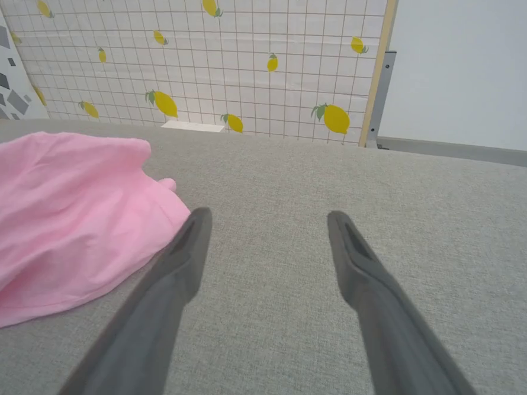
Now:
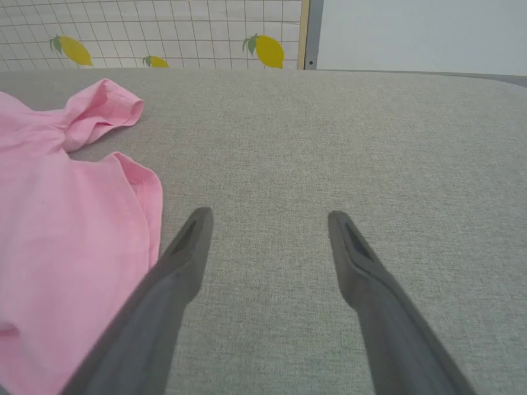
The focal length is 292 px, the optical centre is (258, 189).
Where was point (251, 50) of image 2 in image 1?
[319, 117]
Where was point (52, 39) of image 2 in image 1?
[148, 93]
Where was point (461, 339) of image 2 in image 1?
out of view
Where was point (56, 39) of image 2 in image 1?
[151, 93]
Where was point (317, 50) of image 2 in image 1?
[380, 118]
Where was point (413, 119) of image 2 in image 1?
[495, 215]
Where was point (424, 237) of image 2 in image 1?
[514, 337]
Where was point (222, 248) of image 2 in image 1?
[328, 320]
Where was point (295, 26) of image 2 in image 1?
[363, 99]
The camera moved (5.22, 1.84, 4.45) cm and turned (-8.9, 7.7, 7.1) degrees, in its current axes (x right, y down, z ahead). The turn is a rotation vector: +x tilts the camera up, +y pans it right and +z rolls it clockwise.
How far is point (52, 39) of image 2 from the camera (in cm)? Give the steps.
Same point in image 1: (148, 93)
Lens distortion: too large to triangulate
Depth ~ 85.0 cm
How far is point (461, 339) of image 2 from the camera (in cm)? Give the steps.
Same point in image 1: out of view, so can't triangulate
Depth ~ 14.5 cm
